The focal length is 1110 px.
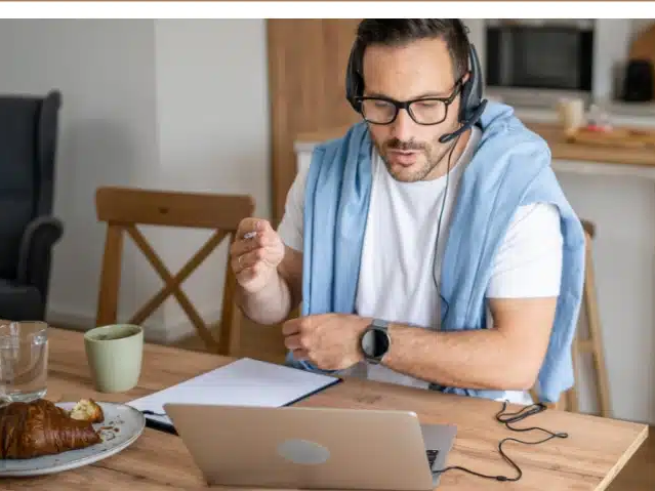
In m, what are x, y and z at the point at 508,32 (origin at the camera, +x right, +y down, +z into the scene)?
(0.81, -0.95, 4.95)

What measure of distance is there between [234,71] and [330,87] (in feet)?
1.49

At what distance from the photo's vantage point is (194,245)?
4.31 meters

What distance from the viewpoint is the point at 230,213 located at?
83.5 inches

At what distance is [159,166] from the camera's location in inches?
161

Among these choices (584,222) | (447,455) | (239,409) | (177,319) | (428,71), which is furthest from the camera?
(177,319)

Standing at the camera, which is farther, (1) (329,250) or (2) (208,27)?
(2) (208,27)

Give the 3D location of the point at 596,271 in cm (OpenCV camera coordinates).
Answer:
(74, 7, 303)

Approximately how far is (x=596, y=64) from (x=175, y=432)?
382 cm

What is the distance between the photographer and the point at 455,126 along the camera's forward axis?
170cm

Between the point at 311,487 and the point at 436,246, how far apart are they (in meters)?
0.64

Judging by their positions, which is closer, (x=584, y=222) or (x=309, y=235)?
(x=309, y=235)

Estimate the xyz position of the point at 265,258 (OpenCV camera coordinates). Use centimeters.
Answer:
(-9, 2, 159)

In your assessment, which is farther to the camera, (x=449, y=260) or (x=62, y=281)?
(x=62, y=281)

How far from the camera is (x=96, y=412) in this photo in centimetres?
141

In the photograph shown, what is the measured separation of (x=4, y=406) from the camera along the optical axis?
4.43ft

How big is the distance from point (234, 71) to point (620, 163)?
6.53ft

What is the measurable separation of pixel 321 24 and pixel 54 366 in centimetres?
302

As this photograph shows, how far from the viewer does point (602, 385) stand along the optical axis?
2891 mm

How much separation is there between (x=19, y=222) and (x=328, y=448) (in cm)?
268

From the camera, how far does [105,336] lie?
65.0 inches

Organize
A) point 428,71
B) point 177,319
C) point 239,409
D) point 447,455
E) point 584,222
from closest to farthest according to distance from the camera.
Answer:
point 239,409, point 447,455, point 428,71, point 584,222, point 177,319

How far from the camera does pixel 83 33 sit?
415 cm
